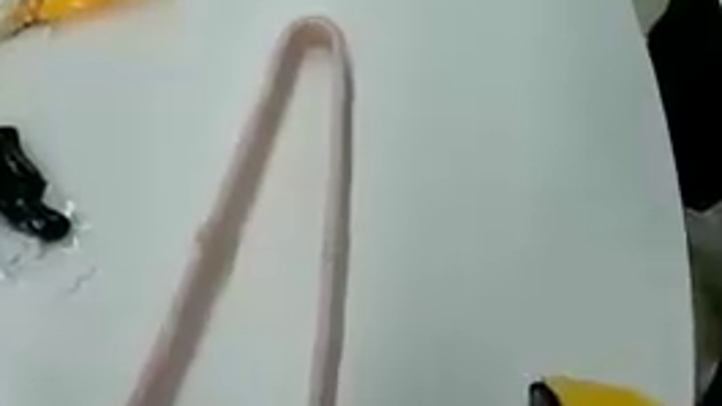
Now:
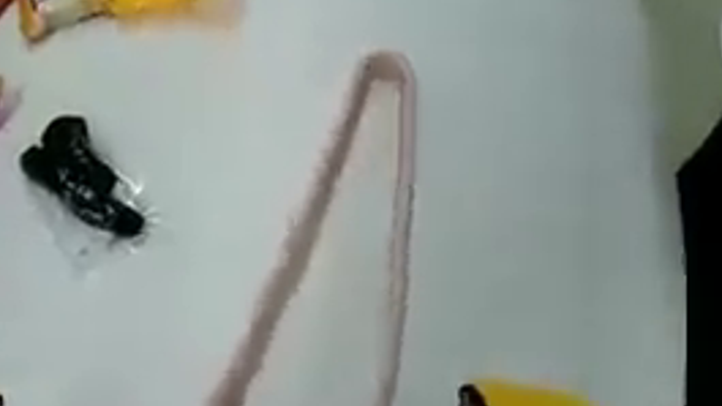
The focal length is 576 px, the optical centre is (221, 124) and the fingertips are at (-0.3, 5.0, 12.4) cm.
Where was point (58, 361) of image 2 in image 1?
out of view
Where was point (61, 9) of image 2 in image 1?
out of view
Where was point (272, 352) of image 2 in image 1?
[207, 339]
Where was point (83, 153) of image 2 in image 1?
[14, 163]
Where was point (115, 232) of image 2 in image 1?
[44, 238]
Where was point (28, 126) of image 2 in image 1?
out of view
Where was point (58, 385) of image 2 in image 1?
out of view
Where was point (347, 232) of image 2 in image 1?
[281, 209]
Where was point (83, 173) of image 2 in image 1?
[14, 181]
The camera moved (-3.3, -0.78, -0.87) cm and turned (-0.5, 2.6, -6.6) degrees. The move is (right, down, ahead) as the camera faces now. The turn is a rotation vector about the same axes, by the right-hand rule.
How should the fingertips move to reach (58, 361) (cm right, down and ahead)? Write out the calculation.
Match in image 1: out of view, so can't triangulate
Depth: about 15.7 cm
Right of the camera: about -4.9 cm
Down from the camera: about 7.1 cm
Offset = (right, down, depth) - fingertips = (-4.9, 7.1, 15.7) - (-0.3, 5.0, 12.4) = (-4.6, 2.1, 3.3) cm
Is that point where the fingertips would close? no
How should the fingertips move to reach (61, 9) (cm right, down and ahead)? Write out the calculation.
Match in image 1: out of view, so can't triangulate
Depth: about 22.5 cm
Right of the camera: about -6.5 cm
Down from the camera: about -4.7 cm
Offset = (right, down, depth) - fingertips = (-6.5, -4.7, 22.5) - (-0.3, 5.0, 12.4) = (-6.2, -9.7, 10.1) cm
Is that point where the fingertips would close? no
